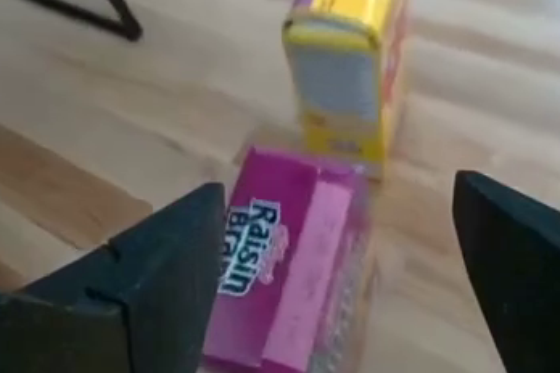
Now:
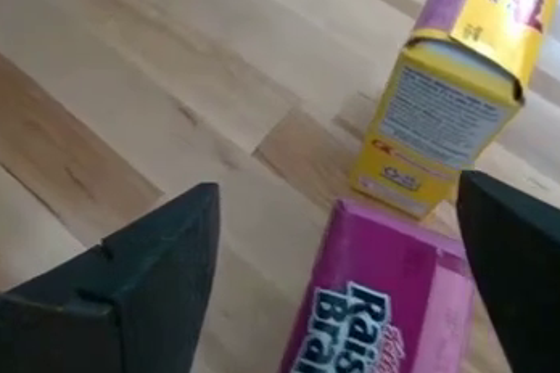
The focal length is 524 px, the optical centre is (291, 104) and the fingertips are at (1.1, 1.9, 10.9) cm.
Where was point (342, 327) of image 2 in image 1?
[244, 230]
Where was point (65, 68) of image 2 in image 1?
[74, 135]
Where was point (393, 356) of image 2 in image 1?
[280, 245]
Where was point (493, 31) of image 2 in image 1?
out of view
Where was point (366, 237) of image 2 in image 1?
[263, 168]
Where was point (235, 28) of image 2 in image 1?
[206, 67]
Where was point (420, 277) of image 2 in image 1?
[302, 187]
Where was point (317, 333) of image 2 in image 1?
[228, 238]
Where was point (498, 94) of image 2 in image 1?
[360, 46]
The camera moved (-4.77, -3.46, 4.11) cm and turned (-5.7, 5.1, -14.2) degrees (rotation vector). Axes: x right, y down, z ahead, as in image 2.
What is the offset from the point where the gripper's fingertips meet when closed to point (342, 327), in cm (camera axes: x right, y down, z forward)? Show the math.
Same point in image 1: (244, 230)
Lens distortion: small
With the camera's turn undone = (244, 230) rotated by (5.7, -5.1, 14.2) degrees = (175, 157)
Parallax in y = 157 - 327 = -170 px
Pixels from centre = 157 - 104 = 53 px
Depth = (focal length * move down - pixels from centre * move ahead) / parallax = (524 * (-3.46) - 53 * 4.11) / (-170) = (-1813.04 - 217.83) / (-170) = -2030.87 / (-170) = 11.9 cm
Right of the camera = (x - centre x) * depth / focal length = (342 - 291) * 11.9 / 524 = 1.2 cm
Down from the camera = (y - centre y) * depth / focal length = (327 - 104) * 11.9 / 524 = 5.1 cm
From the fingertips = (right, down, depth) - fingertips = (1.2, 5.1, 11.9) - (1.1, 1.9, 10.9) = (0.1, 3.2, 1.0) cm
Would the fingertips close on that exact spot? no
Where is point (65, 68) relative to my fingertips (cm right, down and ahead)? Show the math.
Same point in image 1: (74, 135)
Lens distortion: small
With the camera's turn undone = (74, 135) rotated by (5.7, -5.1, 14.2) degrees = (22, 21)
Parallax in y = 21 - 68 = -47 px
Pixels from centre = 21 - 104 = -83 px
Depth = (focal length * move down - pixels from centre * move ahead) / parallax = (524 * (-3.46) - (-83) * 4.11) / (-47) = (-1813.04 - (-341.13)) / (-47) = -1471.91 / (-47) = 31.3 cm
Right of the camera = (x - centre x) * depth / focal length = (65 - 291) * 31.3 / 524 = -13.5 cm
Down from the camera = (y - centre y) * depth / focal length = (68 - 104) * 31.3 / 524 = -2.2 cm
From the fingertips = (right, down, depth) - fingertips = (-13.5, -2.2, 31.3) - (1.1, 1.9, 10.9) = (-14.6, -4.1, 20.4) cm
Would the fingertips close on that exact spot? no
